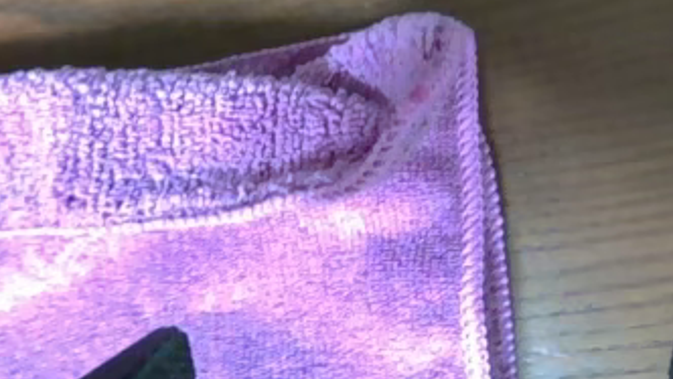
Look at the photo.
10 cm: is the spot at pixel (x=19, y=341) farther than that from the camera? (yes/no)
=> Yes
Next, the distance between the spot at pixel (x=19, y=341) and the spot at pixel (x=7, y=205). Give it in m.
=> 0.042 m
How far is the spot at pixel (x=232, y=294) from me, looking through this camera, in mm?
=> 182 mm
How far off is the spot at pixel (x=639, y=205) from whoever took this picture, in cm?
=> 15.2 cm
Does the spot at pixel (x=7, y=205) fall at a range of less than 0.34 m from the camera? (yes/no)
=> Yes
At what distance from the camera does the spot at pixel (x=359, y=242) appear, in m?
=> 0.168 m
